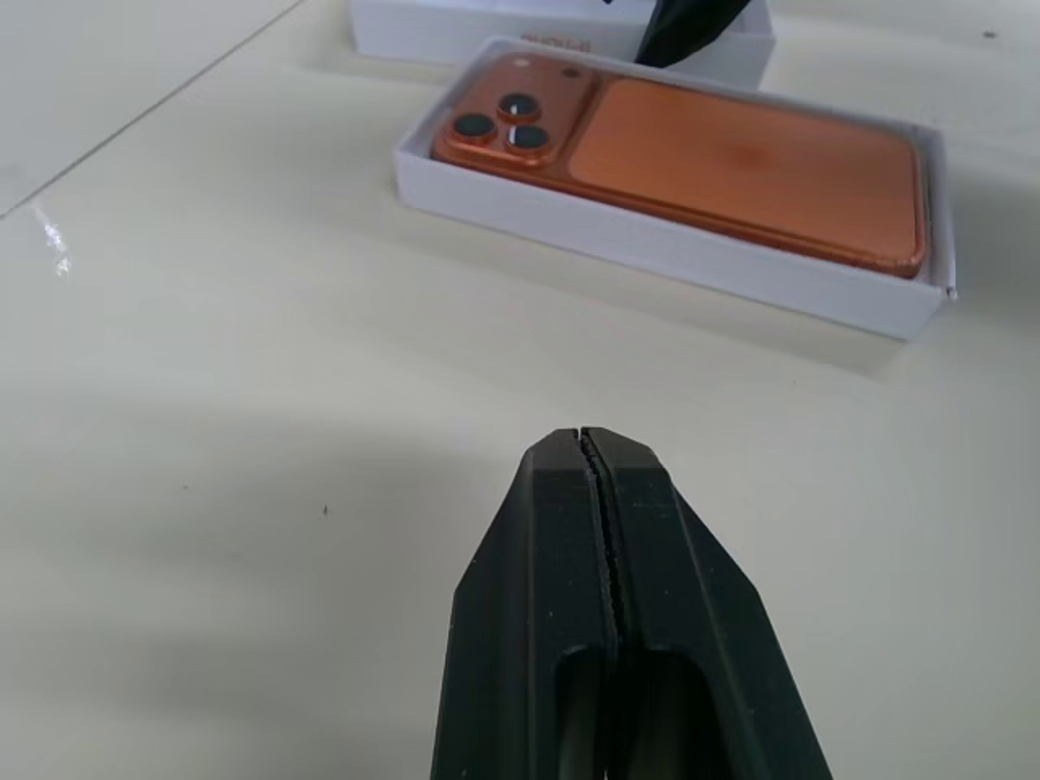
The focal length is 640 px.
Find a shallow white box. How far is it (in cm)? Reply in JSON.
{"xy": [650, 246], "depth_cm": 20.5}
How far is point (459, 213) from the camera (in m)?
0.222
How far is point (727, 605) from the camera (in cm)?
6.3
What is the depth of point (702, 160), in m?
0.212
